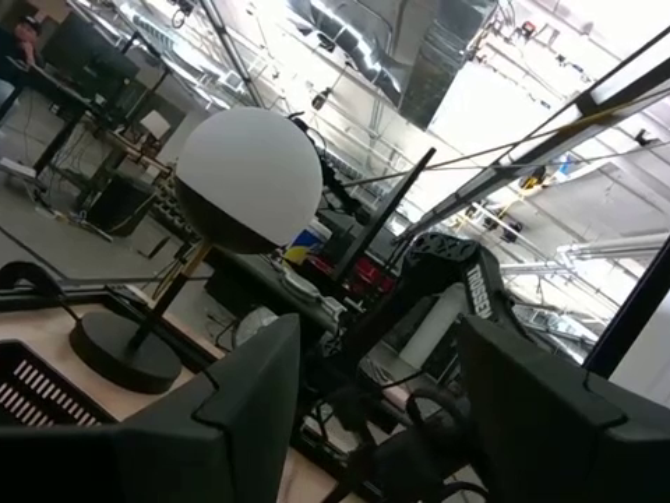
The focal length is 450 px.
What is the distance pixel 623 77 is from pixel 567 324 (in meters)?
3.224

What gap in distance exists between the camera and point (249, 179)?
2.254 feet

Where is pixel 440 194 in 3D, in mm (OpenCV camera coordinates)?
(1139, -610, 4882)

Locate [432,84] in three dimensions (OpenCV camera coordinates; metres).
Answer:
(0.863, -1.483, 4.015)

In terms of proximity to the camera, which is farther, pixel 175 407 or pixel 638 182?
pixel 638 182

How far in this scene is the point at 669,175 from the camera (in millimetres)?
3306

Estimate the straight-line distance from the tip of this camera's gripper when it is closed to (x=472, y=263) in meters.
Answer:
0.501

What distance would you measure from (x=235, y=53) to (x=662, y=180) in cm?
418.0

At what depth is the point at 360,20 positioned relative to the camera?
158.74 inches

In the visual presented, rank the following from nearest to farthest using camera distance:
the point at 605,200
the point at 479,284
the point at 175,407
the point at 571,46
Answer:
the point at 175,407, the point at 479,284, the point at 571,46, the point at 605,200

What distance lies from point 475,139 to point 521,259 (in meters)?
1.511

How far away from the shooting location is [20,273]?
0.746 meters

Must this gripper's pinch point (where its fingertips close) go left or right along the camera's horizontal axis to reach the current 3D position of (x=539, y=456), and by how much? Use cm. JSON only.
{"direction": "right", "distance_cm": 2.1}

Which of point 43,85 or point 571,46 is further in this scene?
point 43,85

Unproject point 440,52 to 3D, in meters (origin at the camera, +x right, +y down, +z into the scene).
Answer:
(0.849, -1.601, 3.631)

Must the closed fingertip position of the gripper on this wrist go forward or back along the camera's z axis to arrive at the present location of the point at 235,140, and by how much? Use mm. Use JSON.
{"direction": "forward", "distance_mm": 578}

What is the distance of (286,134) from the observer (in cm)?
71.6

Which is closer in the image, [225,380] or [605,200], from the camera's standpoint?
[225,380]

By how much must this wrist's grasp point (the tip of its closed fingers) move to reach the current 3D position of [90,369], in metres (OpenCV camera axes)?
(-0.383, 0.159, 0.574)

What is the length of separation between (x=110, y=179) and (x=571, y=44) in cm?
396.3

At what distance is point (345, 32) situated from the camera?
4219 millimetres

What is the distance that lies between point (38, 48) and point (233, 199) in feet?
14.793

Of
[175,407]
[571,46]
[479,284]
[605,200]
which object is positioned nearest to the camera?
[175,407]

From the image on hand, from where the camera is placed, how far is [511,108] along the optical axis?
3792mm

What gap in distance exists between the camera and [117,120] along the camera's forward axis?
422.5 centimetres

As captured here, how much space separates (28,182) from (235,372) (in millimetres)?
4688

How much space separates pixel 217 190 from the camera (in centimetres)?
67.6
